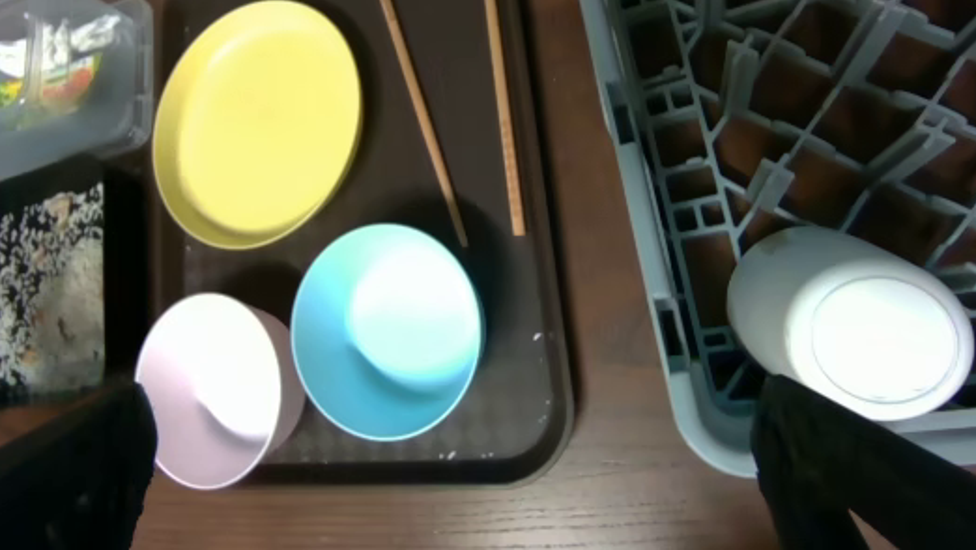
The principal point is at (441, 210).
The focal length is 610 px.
How many metres is the white cup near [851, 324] from the camera along each axis? The axes are x right, y down, z forward; give signed x, y, z.
(0.142, 0.039, 0.208)
